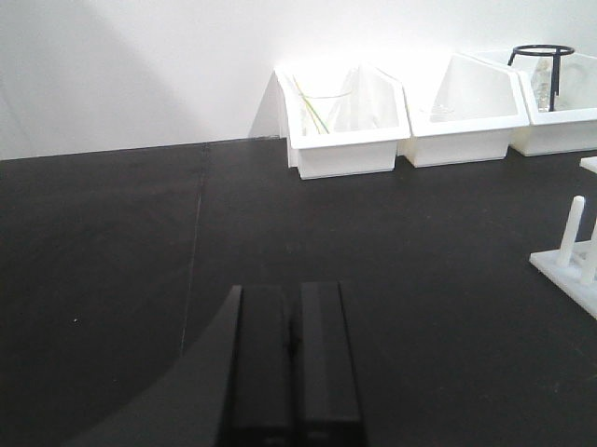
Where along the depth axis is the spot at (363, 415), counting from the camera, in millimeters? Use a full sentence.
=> In this image, the depth of the spot at (363, 415) is roughly 71mm.
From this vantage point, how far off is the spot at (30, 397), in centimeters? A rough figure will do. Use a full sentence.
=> Relative to the camera, the spot at (30, 397) sits at a depth of 33cm.
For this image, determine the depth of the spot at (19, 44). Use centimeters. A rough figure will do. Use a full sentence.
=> The spot at (19, 44) appears at a camera distance of 71cm.
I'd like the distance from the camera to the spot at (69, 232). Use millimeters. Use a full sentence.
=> The spot at (69, 232) sits 540mm from the camera.
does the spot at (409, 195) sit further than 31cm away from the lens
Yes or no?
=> yes
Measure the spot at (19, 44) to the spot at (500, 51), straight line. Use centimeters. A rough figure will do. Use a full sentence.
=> From the spot at (19, 44) to the spot at (500, 51) it is 78cm.
